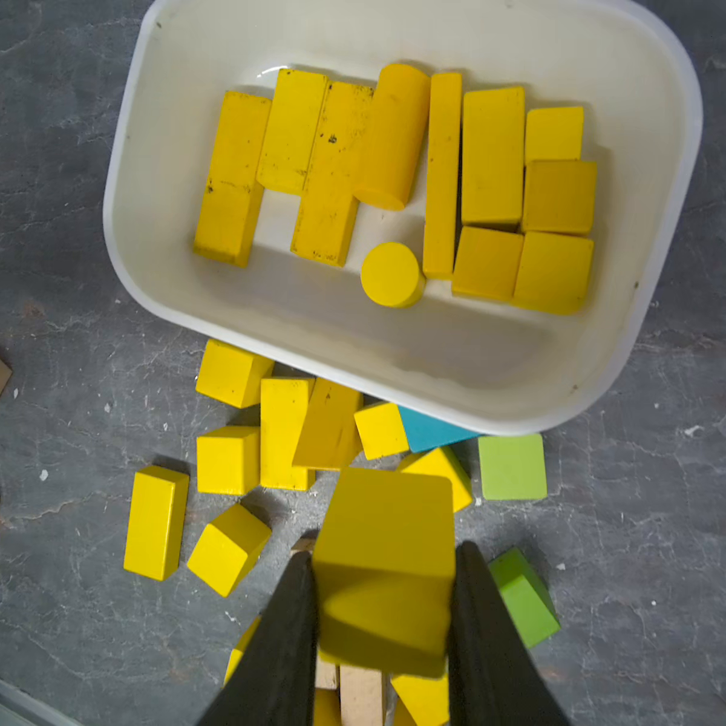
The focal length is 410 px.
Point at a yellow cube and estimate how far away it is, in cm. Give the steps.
Position in the image: (160, 485)
Opposite edges: (129, 519), (183, 526)
Span in pixels = sqrt((183 - 129)^2 + (526 - 519)^2) = 54 px
Actual span ≈ 3.4 cm
Depth = focal length * actual span / span in pixels = 410 * 3.4 / 54 = 25.8 cm
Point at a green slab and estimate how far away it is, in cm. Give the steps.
Position in the image: (510, 455)
Opposite edges: (481, 469), (544, 466)
Span in pixels = sqrt((544 - 481)^2 + (469 - 466)^2) = 63 px
Actual span ≈ 3.0 cm
Depth = focal length * actual span / span in pixels = 410 * 3.0 / 63 = 19.5 cm
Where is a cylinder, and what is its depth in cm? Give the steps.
Position in the image: (397, 122)
Opposite edges: (366, 130), (422, 143)
Span in pixels = sqrt((422 - 366)^2 + (143 - 130)^2) = 57 px
Actual span ≈ 2.9 cm
Depth = focal length * actual span / span in pixels = 410 * 2.9 / 57 = 20.9 cm
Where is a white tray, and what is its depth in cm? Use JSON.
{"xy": [498, 369], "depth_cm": 21.9}
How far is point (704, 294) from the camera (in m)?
0.206
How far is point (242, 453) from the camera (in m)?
0.229
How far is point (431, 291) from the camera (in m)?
0.230
